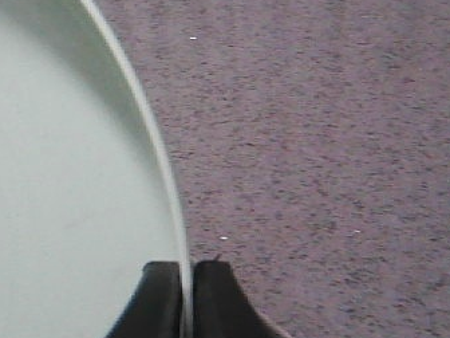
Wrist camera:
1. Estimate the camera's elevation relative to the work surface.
Around 29.1cm
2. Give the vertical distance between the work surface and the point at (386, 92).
Around 0.0cm
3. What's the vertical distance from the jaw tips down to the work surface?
Around 19.1cm
